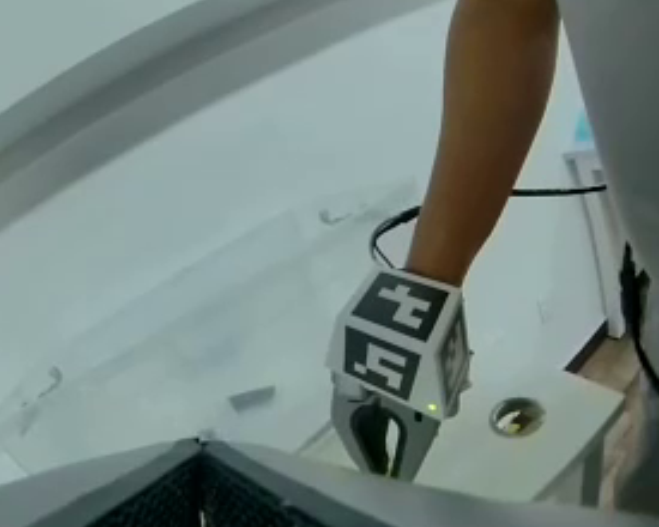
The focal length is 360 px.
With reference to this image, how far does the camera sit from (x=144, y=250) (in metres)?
0.694

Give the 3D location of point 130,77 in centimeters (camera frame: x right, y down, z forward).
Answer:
(-40.3, -41.2, 64.2)

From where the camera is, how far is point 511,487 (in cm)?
47.4

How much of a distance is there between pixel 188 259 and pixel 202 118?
1.035 feet

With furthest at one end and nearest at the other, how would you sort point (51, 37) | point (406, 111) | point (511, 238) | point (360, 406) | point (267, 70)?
point (511, 238) → point (406, 111) → point (267, 70) → point (51, 37) → point (360, 406)

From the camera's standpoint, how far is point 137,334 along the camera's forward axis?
696mm

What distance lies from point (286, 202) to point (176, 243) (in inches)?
10.33

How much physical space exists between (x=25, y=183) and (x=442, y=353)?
811mm

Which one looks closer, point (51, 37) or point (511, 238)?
point (51, 37)

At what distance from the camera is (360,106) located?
2.828 feet

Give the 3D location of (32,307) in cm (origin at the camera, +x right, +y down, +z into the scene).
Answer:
(-63.0, 10.4, 60.1)

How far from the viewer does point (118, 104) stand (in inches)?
25.15

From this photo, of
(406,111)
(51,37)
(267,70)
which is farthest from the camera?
(406,111)

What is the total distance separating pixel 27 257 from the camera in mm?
588

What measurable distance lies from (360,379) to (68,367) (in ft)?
2.006

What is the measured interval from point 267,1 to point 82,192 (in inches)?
24.26

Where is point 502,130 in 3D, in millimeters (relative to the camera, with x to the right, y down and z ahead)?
(135, -98, 274)

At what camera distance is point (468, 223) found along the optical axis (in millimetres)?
289

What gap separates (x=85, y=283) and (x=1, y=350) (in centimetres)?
27.1

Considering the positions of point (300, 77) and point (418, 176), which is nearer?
point (300, 77)

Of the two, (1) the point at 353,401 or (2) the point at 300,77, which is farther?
(2) the point at 300,77

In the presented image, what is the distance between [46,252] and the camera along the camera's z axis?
0.606 metres

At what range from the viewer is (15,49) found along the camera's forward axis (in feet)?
1.336
